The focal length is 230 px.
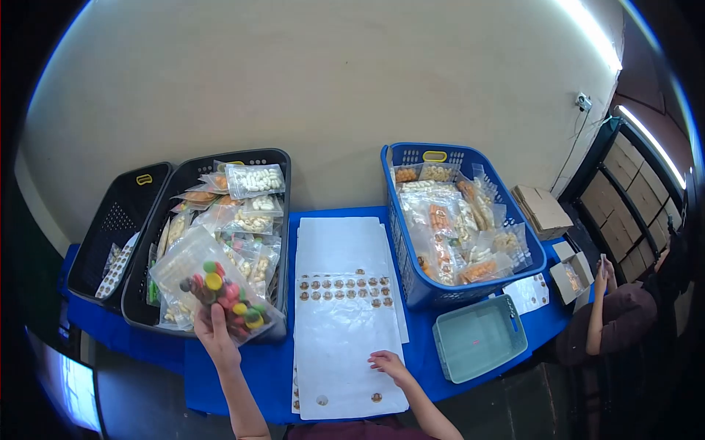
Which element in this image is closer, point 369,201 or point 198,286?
point 198,286

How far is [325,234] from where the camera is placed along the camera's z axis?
0.87 meters

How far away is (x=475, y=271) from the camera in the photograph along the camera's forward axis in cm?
55.9

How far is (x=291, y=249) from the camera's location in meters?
0.82

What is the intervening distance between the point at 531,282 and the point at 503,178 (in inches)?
56.27

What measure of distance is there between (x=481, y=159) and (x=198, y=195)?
0.99 metres

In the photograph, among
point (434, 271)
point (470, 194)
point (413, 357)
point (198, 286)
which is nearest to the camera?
point (198, 286)

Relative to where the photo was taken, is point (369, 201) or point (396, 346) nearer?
point (396, 346)

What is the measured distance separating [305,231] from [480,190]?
2.304 feet

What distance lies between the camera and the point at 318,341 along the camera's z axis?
613 millimetres

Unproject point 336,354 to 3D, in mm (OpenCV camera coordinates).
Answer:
(-60, 394, 591)

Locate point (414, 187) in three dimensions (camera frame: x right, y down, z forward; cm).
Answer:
(21.2, -13.2, 80.0)

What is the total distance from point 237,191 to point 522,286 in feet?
3.78

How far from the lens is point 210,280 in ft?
0.70

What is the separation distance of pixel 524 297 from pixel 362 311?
72.0 cm

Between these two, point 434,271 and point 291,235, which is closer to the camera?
point 434,271

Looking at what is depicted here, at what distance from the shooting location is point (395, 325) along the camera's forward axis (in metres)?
0.66

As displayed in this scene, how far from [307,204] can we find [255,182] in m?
0.34

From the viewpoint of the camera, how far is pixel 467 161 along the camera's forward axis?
0.82 meters

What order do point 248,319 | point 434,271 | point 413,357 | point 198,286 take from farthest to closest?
point 413,357 → point 434,271 → point 248,319 → point 198,286

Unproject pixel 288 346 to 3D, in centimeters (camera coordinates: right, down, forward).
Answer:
(-20.8, 37.8, 59.2)

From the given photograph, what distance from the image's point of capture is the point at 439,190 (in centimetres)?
78.5

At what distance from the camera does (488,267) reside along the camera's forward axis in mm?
548
